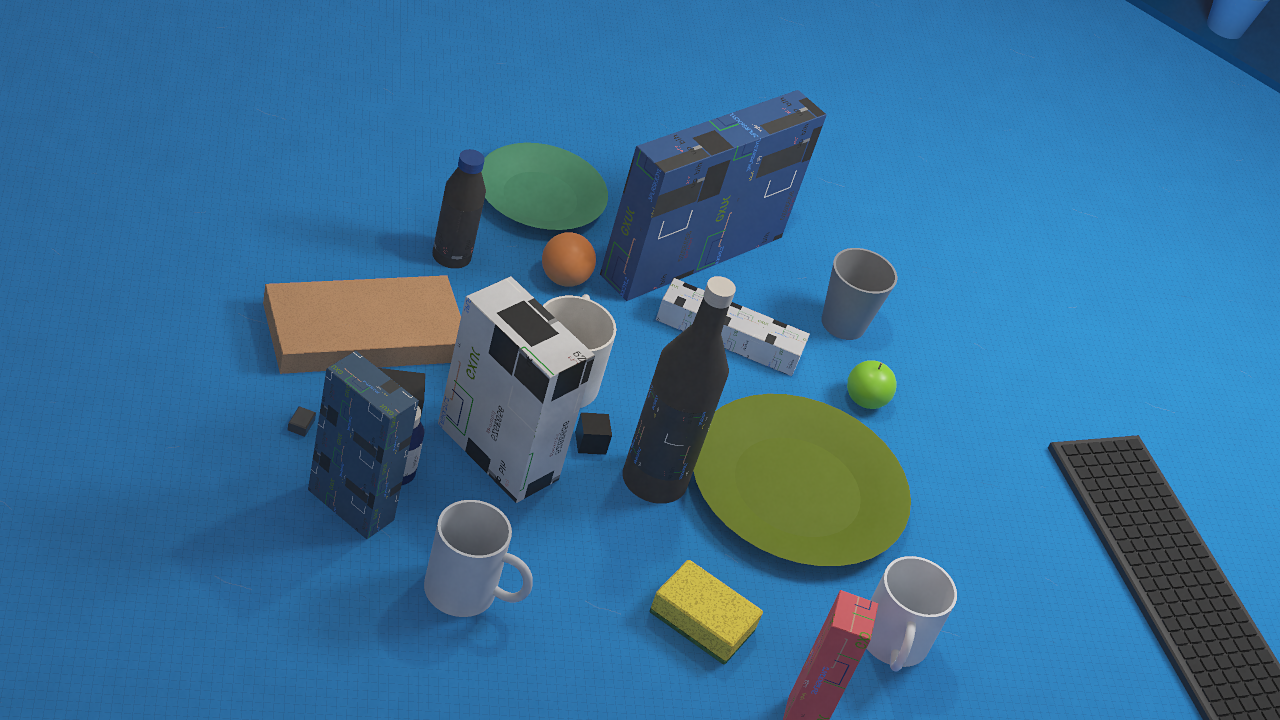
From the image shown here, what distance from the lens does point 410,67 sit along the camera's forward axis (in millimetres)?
2551

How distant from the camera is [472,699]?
1845 millimetres

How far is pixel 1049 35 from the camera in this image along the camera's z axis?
2991 mm

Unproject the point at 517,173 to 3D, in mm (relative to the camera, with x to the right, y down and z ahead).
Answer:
(-161, -244, 2434)

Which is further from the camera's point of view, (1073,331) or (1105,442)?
(1073,331)

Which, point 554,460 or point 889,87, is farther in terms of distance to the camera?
point 889,87

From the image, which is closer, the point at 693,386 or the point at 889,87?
the point at 693,386

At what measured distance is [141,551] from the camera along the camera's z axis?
1.882 metres

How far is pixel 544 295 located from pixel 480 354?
320 mm

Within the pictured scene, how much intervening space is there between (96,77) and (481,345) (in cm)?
75.9

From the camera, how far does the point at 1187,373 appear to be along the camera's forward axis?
96.87 inches

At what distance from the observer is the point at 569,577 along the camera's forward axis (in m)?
1.982

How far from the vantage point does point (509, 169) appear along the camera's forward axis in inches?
95.69

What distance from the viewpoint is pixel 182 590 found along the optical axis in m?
1.859

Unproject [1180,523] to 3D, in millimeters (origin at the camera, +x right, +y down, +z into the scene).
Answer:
(648, 196, 2229)

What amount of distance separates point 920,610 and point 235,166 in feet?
3.304

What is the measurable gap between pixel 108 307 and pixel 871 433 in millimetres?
897
